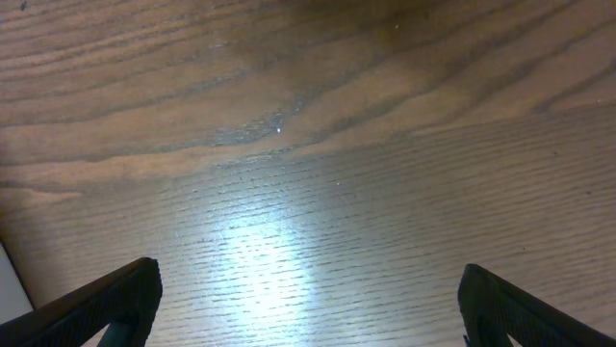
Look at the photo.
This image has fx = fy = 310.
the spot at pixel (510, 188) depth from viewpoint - 18.6 cm.
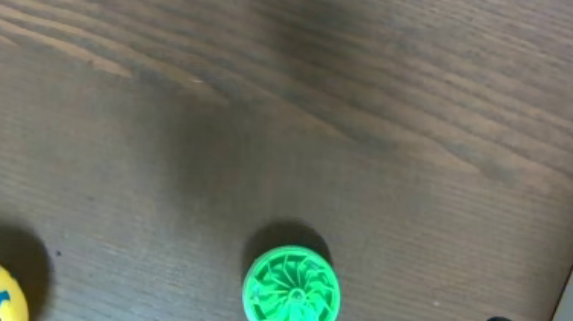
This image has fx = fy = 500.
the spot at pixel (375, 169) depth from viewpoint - 31.0 cm.
